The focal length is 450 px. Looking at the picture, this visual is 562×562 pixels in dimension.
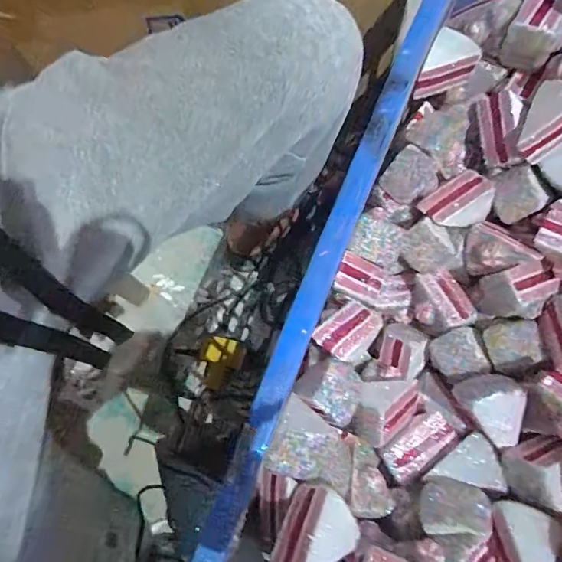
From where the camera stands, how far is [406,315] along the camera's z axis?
631mm

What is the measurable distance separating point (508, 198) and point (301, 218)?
1.145 ft

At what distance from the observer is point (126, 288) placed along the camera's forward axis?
81.4cm

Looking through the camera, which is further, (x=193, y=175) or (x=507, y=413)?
(x=507, y=413)

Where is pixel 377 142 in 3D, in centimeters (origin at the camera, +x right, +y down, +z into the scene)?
(9.5, -13.5, 43.7)

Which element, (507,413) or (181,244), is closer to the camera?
(507,413)

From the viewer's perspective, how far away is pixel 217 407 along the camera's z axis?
76.5 centimetres

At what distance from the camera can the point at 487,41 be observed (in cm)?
57.7

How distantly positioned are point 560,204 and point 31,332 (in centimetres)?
59.9

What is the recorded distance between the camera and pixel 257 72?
335 mm

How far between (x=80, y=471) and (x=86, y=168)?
0.58 m

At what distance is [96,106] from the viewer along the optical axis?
1.173 ft

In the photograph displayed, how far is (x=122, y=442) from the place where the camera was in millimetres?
760

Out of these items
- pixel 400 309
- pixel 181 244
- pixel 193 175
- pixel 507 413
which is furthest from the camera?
pixel 181 244

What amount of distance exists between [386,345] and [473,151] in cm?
31.8

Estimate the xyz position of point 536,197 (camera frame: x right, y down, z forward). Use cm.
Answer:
(32.3, -10.5, 56.6)

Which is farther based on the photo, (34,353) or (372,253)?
(372,253)

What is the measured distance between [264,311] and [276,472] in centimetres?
39.8

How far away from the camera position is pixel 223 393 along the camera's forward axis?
0.77 meters

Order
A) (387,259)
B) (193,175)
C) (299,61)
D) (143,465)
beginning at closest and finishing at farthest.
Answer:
(299,61)
(193,175)
(387,259)
(143,465)

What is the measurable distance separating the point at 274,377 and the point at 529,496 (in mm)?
325

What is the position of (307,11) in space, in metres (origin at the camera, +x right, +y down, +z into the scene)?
(0.020, -0.204, 0.338)

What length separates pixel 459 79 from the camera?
599 millimetres
